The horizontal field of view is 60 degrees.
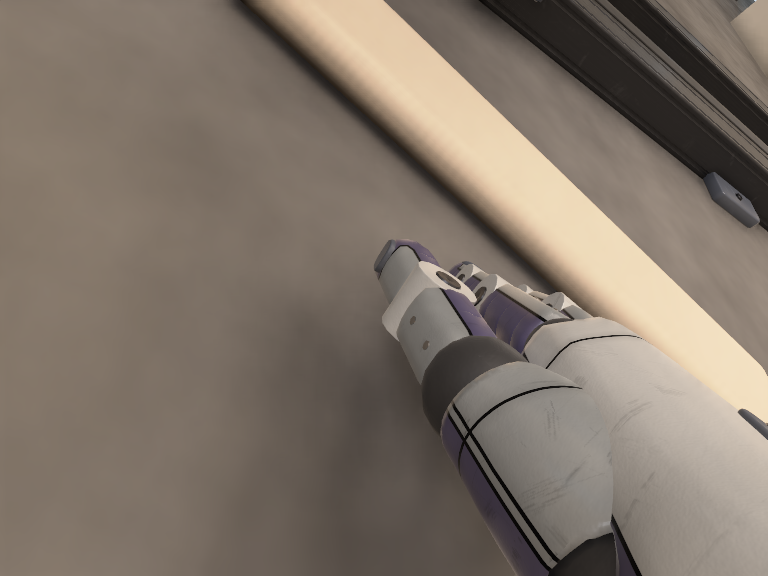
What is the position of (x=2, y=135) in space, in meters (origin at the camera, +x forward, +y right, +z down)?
(0.168, -0.097, -0.039)

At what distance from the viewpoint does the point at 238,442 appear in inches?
6.41

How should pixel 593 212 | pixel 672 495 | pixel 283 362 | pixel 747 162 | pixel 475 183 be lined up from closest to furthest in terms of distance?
pixel 672 495
pixel 283 362
pixel 475 183
pixel 593 212
pixel 747 162

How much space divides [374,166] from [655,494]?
0.201m

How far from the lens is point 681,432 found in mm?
94

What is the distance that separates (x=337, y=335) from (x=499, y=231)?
0.116 meters

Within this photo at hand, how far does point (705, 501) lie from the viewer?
0.263ft

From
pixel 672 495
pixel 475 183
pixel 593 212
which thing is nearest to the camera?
pixel 672 495

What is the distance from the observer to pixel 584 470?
0.096 m

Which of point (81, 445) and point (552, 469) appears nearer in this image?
point (552, 469)

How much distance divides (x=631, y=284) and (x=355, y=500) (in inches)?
7.52

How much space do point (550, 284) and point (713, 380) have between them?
0.091 m

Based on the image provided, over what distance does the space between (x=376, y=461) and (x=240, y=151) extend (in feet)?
0.364

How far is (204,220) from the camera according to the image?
0.640ft

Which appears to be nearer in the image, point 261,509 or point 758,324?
point 261,509

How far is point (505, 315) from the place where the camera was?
0.162 meters

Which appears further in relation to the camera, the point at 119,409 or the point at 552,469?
the point at 119,409

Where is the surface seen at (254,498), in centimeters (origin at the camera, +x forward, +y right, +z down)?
(15.7, -3.1, 5.0)

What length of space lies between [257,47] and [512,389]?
20.0 centimetres

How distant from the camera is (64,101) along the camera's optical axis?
0.612ft

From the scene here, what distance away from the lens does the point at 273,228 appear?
0.212m

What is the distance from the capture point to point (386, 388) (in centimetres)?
20.5

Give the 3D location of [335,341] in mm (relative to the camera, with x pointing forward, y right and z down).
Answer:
(202, -15, 16)
